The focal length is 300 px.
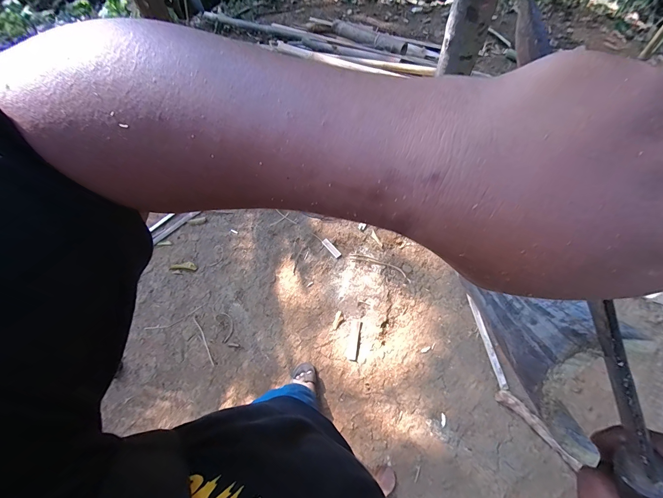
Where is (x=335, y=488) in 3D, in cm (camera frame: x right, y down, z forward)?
(0.4, 21.7, 27.3)

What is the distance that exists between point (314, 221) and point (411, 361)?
2.815ft

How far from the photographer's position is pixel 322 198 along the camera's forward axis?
122mm

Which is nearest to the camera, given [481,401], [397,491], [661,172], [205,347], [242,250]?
[661,172]

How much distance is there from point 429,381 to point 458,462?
291 mm

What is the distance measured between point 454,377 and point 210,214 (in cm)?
146.7

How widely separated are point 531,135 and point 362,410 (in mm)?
1337

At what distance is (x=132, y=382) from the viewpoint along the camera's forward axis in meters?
1.34

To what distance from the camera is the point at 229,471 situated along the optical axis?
0.19 meters

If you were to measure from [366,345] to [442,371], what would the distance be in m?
0.34

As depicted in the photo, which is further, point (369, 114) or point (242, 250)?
point (242, 250)

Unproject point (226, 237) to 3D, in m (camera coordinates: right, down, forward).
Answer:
(-0.571, -0.063, 1.643)

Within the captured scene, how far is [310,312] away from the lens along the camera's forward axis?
1437mm

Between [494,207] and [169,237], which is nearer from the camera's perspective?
[494,207]

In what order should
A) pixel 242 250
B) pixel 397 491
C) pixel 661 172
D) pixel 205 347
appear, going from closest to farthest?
pixel 661 172 → pixel 397 491 → pixel 205 347 → pixel 242 250

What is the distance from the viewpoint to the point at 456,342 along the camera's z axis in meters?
1.33

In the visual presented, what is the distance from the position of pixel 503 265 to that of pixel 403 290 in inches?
54.70

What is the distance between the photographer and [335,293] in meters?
1.47

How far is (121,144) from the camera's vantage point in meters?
0.13

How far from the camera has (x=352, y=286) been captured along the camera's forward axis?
58.28 inches

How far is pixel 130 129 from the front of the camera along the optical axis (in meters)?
0.12

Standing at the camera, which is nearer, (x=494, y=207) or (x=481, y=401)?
(x=494, y=207)

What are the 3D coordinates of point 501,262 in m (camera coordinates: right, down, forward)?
(0.064, 0.005, 0.113)
